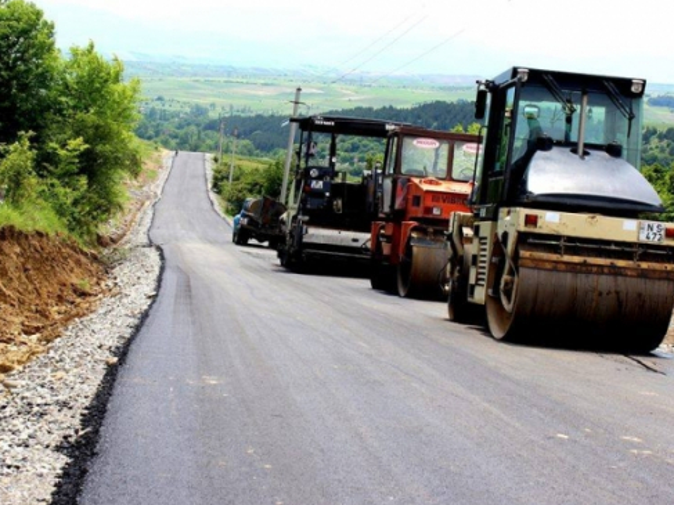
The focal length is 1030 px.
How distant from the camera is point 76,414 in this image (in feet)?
24.6

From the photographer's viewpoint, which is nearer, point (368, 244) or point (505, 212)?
point (505, 212)

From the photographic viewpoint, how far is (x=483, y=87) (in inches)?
559

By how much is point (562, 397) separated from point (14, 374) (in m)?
5.31

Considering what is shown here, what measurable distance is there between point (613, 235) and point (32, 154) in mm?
17608

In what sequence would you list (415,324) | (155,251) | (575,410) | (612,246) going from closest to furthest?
(575,410) → (612,246) → (415,324) → (155,251)

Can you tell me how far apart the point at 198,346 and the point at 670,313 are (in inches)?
216

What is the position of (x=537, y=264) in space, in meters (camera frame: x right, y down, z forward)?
(2.33, 0.14, 11.94)

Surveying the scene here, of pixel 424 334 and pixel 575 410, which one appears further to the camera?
pixel 424 334

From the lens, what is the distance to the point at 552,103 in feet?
43.2

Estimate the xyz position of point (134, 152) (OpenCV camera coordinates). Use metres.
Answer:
(-8.55, -4.22, 43.33)

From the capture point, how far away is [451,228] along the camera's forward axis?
1605 cm

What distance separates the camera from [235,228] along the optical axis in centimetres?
5159

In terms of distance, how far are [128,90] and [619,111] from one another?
33854 millimetres

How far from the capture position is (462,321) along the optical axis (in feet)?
51.7

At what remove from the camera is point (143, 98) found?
149 ft

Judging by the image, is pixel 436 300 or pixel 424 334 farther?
pixel 436 300

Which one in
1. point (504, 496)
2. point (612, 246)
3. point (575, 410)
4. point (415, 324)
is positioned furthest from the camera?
point (415, 324)

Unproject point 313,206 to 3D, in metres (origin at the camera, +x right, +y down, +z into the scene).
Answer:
(-0.63, -1.23, 27.50)

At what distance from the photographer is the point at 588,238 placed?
39.5 feet

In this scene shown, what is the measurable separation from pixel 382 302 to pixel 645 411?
36.7 ft

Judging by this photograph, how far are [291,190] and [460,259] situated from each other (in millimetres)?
14022

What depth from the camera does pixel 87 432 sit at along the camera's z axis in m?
6.84
